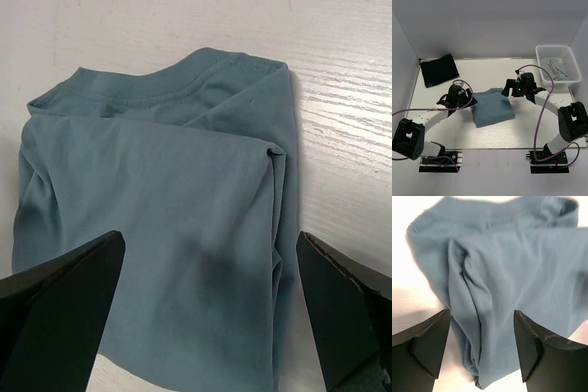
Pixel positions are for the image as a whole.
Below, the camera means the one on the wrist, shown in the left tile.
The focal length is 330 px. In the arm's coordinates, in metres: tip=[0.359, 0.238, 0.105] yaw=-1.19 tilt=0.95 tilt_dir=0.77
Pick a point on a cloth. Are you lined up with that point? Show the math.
Cloth: at (165, 247)
Spot straight below the gripper: (251, 229)
Gap right in the picture: about -0.060 m
Gap up in the picture: about -0.016 m
Picture right, in the arm's axes = (cos(yaw), sin(yaw)) = (cos(-1.19), sin(-1.19)) = (0.372, -0.928)
Picture up, in the arm's axes = (-sin(yaw), cos(yaw)) = (0.928, 0.372)
Move = gap right * picture right + gap up * picture up = -0.060 * (0.372, -0.928) + (-0.016) * (0.928, 0.372) = (-0.037, 0.050) m
New position = tip + move = (0.359, 0.238) + (-0.037, 0.050) = (0.322, 0.288) m
Distance to move = sqrt((-0.037)^2 + 0.050^2) = 0.062 m
Lined up (within 0.02 m)? 0.062 >= 0.02, so no
